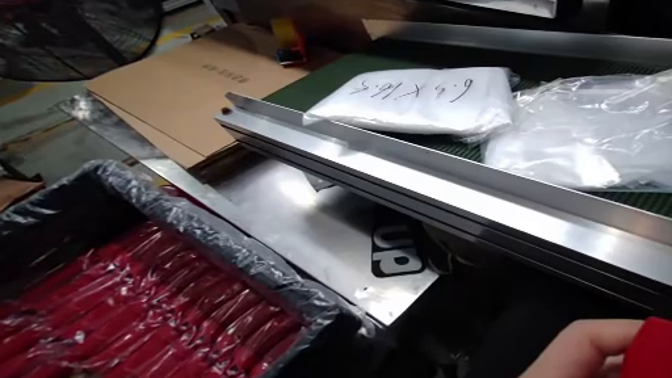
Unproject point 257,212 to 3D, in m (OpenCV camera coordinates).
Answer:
(-0.128, 0.053, 0.801)

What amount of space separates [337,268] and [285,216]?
173 millimetres

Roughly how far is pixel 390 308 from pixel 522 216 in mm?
323

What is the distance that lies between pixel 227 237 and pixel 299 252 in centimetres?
21.1

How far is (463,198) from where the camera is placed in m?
0.373

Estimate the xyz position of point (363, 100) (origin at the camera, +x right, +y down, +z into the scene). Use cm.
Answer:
(3.1, -13.8, 49.8)

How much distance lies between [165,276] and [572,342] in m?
0.641

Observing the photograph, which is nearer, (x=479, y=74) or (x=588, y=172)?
(x=588, y=172)

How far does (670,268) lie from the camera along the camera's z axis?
9.33 inches

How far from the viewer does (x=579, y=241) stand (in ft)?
0.938

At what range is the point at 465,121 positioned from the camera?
0.422m

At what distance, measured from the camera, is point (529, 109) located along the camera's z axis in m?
0.399

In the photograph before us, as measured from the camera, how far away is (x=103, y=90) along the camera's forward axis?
3.817 feet

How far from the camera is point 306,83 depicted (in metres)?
0.730

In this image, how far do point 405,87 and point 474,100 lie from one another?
3.90 inches

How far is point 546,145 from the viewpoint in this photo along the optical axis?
0.360 metres

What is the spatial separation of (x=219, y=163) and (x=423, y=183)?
0.538m

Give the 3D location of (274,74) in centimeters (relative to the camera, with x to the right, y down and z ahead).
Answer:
(-13.1, -33.8, 98.4)

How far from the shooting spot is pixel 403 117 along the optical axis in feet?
1.500
